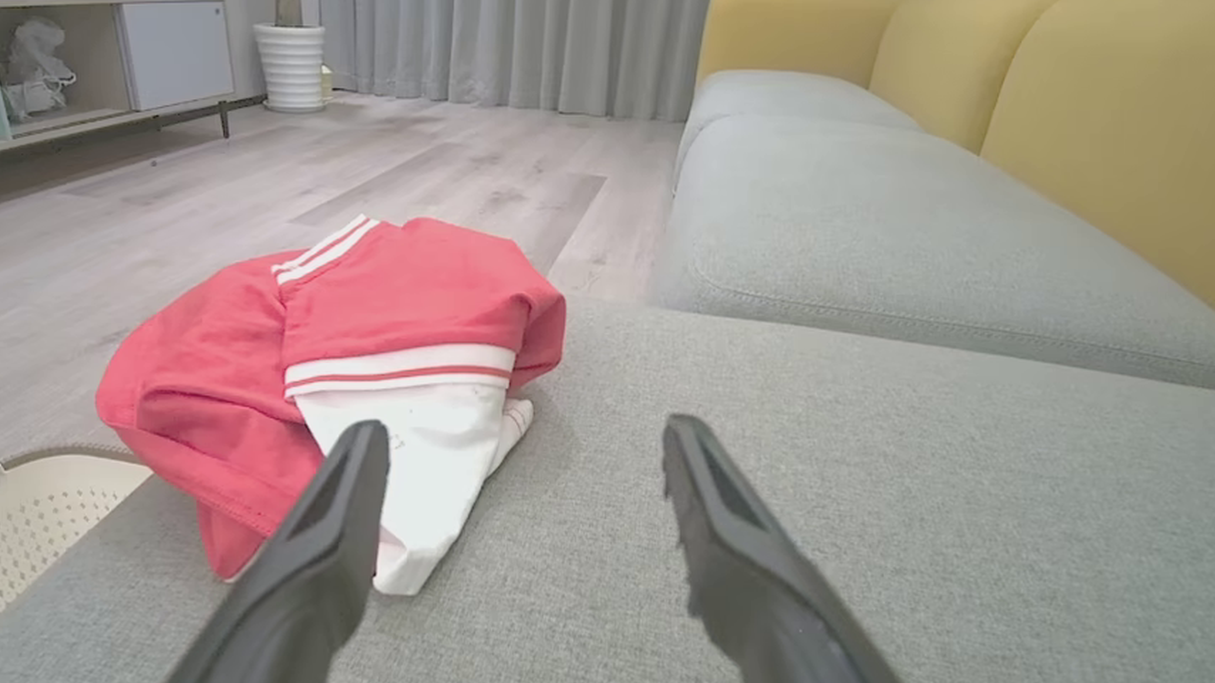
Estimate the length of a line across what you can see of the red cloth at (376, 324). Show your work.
Real span ~ 20.4 cm
Endpoints: (154, 470), (505, 241)
Apparent span = sqrt((505 - 154)**2 + (470 - 241)**2) = 419 px
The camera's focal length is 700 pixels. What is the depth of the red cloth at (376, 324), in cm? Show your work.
Depth = focal length * real span / apparent span = 700 * 20.4 / 419 = 34.1 cm
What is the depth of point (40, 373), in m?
1.107
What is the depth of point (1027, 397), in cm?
40.7
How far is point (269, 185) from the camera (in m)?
2.143
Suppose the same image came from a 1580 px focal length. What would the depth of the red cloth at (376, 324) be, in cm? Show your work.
Depth = focal length * real span / apparent span = 1580 * 20.4 / 419 = 76.9 cm
